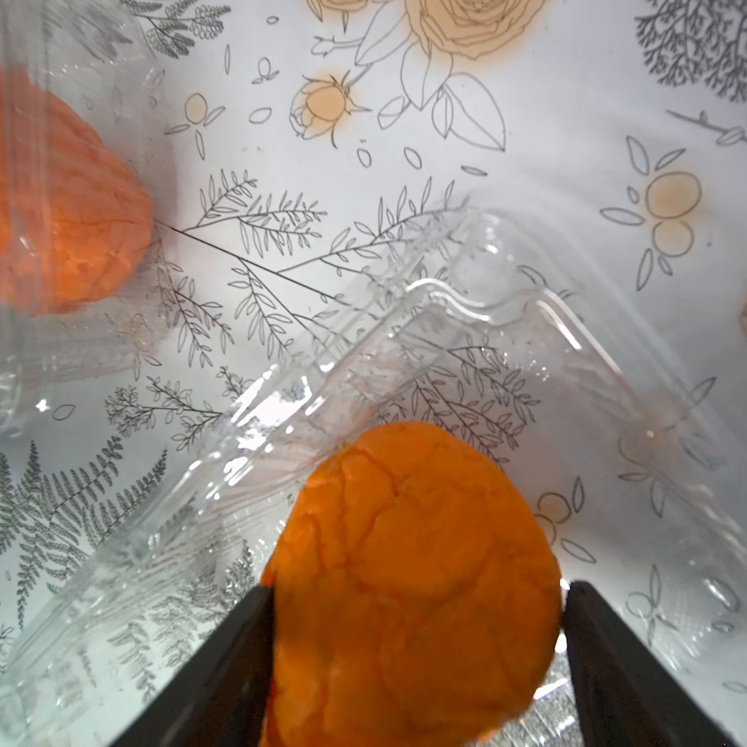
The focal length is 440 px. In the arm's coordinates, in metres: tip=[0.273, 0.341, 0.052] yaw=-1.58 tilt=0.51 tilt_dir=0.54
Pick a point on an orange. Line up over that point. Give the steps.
Orange: pixel (411, 572)
Spot straight below the gripper: (416, 608)
Error right in the image: about 0.002 m
Error up in the image: about 0.013 m
Image right, in the arm's axes = (cos(yaw), sin(yaw)) = (cos(-1.58), sin(-1.58)) = (-0.009, -1.000)
Image up, in the arm's axes = (-sin(yaw), cos(yaw)) = (1.000, -0.009)
Move = error right * image right + error up * image up = 0.002 * (-0.009, -1.000) + 0.013 * (1.000, -0.009) = (0.013, -0.002) m
New position = tip + move = (0.273, 0.341) + (0.013, -0.002) = (0.286, 0.339) m
Length of the move = sqrt(0.013^2 + (-0.002)^2) = 0.013 m
Already lined up (within 0.02 m)? 0.013 < 0.02, so yes
